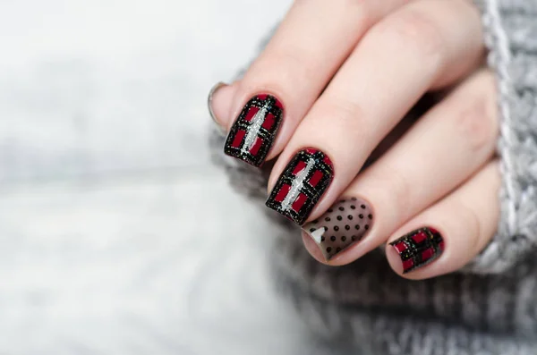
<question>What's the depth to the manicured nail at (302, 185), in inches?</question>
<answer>Approximately 6.6 inches.</answer>
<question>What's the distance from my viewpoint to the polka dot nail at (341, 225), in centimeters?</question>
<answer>Close to 17.0 centimeters.</answer>
